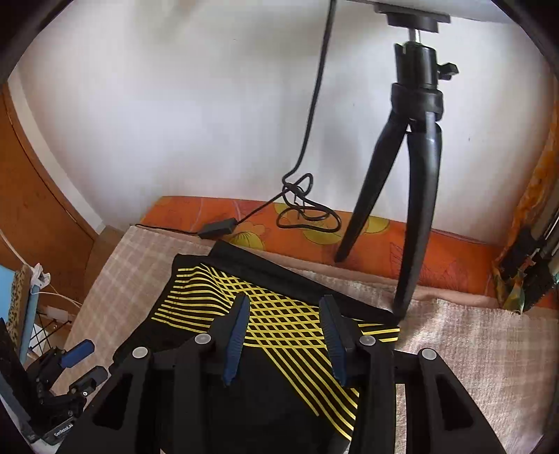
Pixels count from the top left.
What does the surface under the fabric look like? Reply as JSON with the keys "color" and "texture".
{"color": "beige", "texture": "ribbed fabric"}
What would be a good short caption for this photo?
Gripper above a striped black cloth
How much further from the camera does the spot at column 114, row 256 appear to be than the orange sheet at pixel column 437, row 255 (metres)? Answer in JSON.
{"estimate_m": 0.15}
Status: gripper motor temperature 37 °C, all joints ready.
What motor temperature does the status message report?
The gripper motor temperature is reported as 37 °C.
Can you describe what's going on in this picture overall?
A dark gripper reaches in from the bottom over a black cloth with yellow stripes, which lies on a beige covered surface. Behind it are a strip of orange patterned fabric, a shiny pale backdrop, a black tripod-like stand and a looped black cable.
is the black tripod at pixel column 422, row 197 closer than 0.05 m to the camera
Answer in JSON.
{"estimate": false}
